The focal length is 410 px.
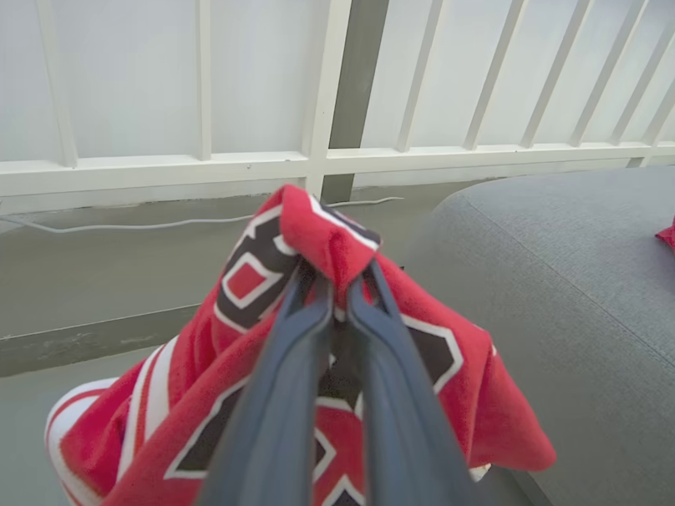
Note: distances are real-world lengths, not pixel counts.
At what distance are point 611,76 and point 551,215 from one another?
2.467 feet

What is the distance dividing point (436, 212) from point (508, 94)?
72.4cm

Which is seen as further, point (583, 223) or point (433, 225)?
point (433, 225)

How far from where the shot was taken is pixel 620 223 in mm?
513

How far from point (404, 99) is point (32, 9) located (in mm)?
800

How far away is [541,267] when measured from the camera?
1.552 feet

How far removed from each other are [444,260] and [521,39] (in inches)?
31.38

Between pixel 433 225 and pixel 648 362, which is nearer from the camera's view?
pixel 648 362

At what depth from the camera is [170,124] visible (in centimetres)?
83.0

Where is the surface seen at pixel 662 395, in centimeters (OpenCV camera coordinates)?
(29.0, 12.7, 36.8)

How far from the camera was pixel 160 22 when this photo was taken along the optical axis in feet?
2.34

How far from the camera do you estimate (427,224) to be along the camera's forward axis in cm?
62.3

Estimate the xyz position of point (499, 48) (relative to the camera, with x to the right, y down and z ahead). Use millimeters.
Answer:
(329, -416, 809)

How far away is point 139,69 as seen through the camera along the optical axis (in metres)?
0.74

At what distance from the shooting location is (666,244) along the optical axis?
48.2 centimetres

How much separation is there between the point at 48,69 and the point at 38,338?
1.197ft

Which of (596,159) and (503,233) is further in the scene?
(596,159)

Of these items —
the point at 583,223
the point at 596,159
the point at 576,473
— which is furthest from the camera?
the point at 596,159

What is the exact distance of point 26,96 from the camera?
68.6 centimetres

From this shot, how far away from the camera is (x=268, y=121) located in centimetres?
92.3

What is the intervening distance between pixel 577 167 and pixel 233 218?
1.00m

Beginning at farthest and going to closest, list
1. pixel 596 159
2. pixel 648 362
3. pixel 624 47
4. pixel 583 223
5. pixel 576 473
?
pixel 596 159 > pixel 624 47 > pixel 583 223 > pixel 576 473 > pixel 648 362

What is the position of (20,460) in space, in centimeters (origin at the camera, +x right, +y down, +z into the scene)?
(-39.2, 25.8, 48.5)
